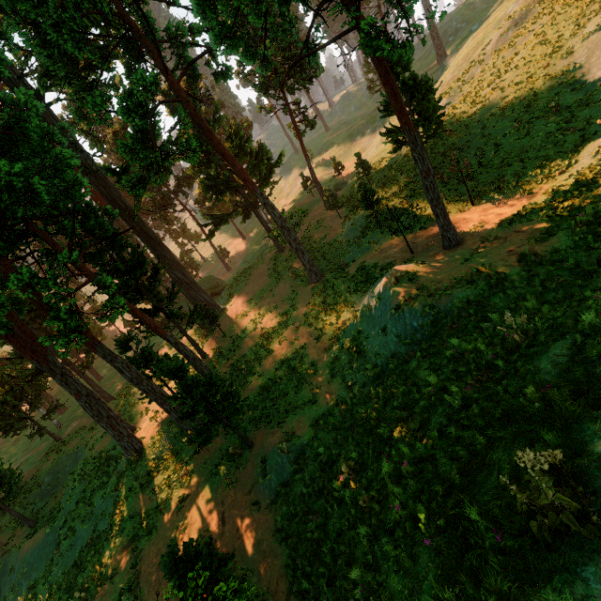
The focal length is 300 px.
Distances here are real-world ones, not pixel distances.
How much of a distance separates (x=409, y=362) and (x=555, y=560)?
9305 millimetres

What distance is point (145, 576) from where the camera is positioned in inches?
492

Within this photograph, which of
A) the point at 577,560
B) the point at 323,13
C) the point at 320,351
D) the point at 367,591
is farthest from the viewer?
the point at 323,13

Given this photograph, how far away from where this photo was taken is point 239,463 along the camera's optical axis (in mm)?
14625

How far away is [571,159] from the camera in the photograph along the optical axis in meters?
14.5

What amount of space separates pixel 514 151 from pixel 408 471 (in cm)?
2019

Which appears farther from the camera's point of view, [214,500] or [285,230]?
[285,230]

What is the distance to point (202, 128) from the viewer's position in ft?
66.4

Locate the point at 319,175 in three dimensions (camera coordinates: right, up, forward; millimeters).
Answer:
(3145, 20481, 49094)

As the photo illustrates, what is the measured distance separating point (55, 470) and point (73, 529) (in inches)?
357

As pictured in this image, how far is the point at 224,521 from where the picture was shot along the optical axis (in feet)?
41.7

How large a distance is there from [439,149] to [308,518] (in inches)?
1038

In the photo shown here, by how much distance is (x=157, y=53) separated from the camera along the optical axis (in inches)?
752

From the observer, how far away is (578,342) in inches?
182

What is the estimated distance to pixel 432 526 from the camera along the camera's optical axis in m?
4.05

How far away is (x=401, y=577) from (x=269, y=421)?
11705 mm

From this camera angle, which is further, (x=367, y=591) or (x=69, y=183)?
(x=69, y=183)

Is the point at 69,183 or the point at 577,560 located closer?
the point at 577,560

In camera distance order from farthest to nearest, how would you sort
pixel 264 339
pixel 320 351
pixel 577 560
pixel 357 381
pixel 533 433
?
pixel 264 339 → pixel 320 351 → pixel 357 381 → pixel 533 433 → pixel 577 560

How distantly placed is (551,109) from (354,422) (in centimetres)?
2059

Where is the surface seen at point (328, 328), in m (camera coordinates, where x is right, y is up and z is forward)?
(1.77, -1.77, 19.23)

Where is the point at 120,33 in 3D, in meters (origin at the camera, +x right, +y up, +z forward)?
(-13.25, 19.68, 22.14)

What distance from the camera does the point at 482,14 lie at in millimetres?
47688
